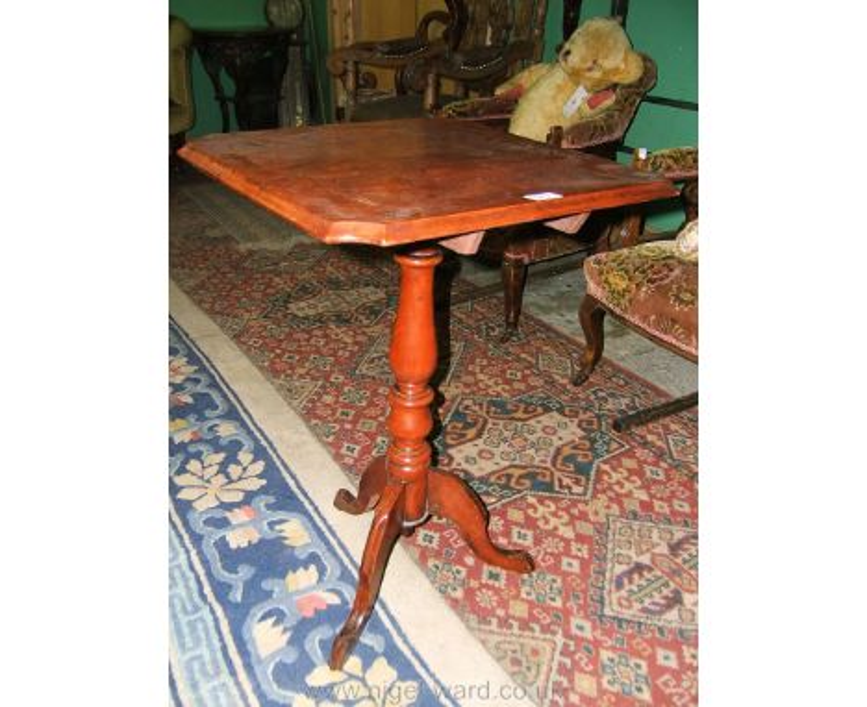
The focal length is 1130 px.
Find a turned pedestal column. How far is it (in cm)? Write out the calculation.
Pixel: (408, 459)
Opposite edges: (338, 667), (427, 248)
Size in pixels = sqrt((427 - 338)^2 + (667 - 248)^2) = 428 px
Physical size ≈ 75.6 cm
Depth = focal length * physical size / size in pixels = 1130 * 75.6 / 428 = 199.6 cm
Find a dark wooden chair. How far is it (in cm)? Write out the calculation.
Pixel: (571, 139)
Opposite edges: (504, 339), (641, 54)
Size in pixels = sqrt((641 - 504)^2 + (339 - 54)^2) = 316 px
Physical size ≈ 80.5 cm
Depth = focal length * physical size / size in pixels = 1130 * 80.5 / 316 = 287.9 cm
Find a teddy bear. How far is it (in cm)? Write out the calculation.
Pixel: (573, 80)
Opposite edges: (510, 126), (628, 39)
Size in pixels = sqrt((628 - 510)^2 + (126 - 39)^2) = 147 px
Physical size ≈ 40.5 cm
Depth = focal length * physical size / size in pixels = 1130 * 40.5 / 147 = 311.3 cm
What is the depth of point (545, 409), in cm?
257.0
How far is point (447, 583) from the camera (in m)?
2.06
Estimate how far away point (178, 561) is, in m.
2.10
